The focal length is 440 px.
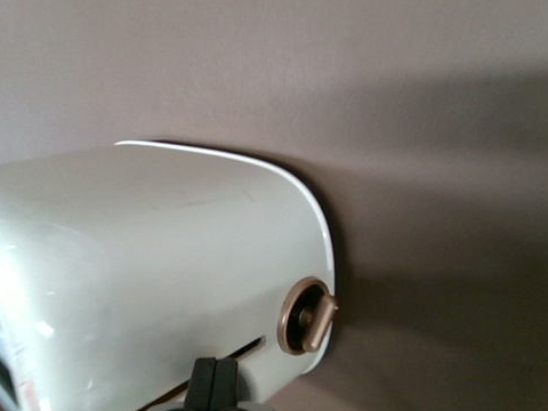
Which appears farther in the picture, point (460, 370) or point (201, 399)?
point (460, 370)

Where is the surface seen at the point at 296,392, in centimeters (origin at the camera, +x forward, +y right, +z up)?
(29.2, 1.5, -12.6)

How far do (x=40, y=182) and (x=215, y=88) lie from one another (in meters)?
0.12

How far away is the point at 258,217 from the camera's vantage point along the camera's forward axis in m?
0.20

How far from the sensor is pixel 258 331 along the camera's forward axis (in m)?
0.19

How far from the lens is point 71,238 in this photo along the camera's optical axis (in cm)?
15.2

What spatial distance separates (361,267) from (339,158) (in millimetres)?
60

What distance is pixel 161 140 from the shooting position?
1.078ft

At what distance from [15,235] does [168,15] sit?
0.663ft

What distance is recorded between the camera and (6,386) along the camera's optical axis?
0.21 m

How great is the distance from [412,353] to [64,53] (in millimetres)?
382

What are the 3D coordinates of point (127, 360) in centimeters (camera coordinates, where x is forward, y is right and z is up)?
(14.2, -4.9, -5.2)

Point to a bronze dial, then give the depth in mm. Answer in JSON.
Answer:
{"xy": [308, 316], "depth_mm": 211}

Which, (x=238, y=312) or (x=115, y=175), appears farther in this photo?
(x=115, y=175)

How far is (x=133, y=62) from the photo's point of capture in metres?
0.33

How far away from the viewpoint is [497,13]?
0.578 feet

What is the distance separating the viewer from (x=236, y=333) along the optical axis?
0.18 metres

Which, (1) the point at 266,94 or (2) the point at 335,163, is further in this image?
(1) the point at 266,94
